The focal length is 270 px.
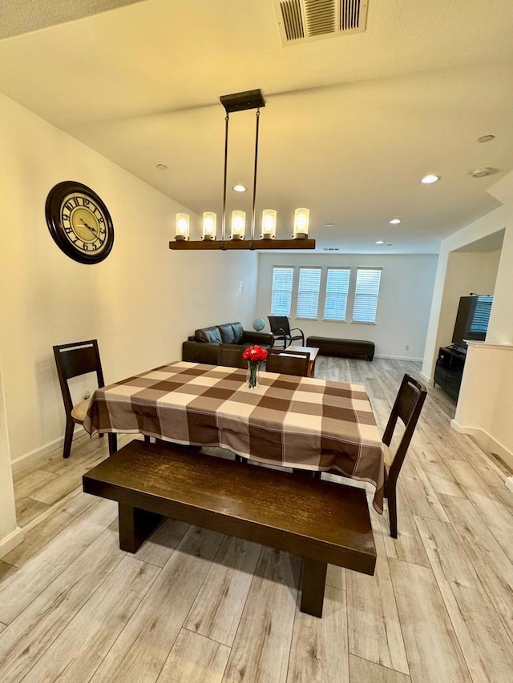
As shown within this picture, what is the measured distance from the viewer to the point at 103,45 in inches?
52.3

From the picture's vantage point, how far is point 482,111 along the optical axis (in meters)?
1.68

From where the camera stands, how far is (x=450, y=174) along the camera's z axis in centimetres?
248

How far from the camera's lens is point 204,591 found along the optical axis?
50.2 inches

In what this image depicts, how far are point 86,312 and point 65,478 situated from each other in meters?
1.38

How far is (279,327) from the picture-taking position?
653 cm

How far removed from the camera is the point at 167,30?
1.24m

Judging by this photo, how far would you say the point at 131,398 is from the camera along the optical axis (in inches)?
63.1

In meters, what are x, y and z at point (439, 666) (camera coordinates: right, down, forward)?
(0.72, 1.27, 1.04)

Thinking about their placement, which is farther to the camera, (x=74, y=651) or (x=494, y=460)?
(x=494, y=460)

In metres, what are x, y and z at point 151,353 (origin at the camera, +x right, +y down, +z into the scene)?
(-1.33, 0.15, 3.38)

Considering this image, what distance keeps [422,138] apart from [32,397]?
11.7 ft

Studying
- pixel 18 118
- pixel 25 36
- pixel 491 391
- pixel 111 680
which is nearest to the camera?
pixel 111 680

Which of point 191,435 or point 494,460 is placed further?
point 494,460

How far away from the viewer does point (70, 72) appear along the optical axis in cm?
152

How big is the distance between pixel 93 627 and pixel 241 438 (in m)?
0.96

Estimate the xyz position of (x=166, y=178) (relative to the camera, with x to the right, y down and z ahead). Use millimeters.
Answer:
(-973, -1765, 2863)

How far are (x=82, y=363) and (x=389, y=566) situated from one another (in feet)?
8.50

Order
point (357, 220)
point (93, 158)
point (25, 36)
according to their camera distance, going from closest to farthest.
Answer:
point (25, 36) < point (93, 158) < point (357, 220)

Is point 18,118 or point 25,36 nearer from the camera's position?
point 25,36

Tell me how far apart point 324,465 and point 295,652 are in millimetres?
702

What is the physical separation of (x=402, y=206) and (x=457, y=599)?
145 inches

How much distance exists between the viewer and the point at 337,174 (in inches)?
102
